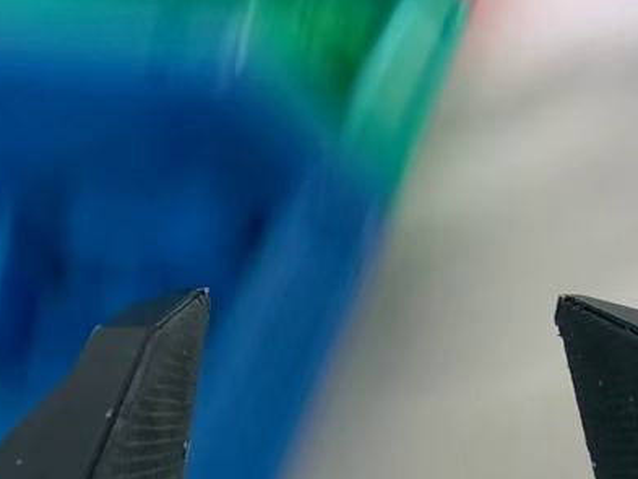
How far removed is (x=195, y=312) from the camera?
9.2cm

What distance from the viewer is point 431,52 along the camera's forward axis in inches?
9.02

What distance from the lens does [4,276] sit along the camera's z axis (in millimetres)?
196

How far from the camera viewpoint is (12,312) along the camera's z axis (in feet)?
0.637

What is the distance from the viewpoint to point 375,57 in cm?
20.5

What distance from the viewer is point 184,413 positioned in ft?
0.282

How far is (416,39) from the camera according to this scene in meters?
0.223

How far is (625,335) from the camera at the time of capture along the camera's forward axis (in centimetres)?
8.0

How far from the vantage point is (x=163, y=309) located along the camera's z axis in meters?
0.087

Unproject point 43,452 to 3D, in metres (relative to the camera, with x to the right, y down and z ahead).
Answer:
(-0.026, 0.020, 0.061)
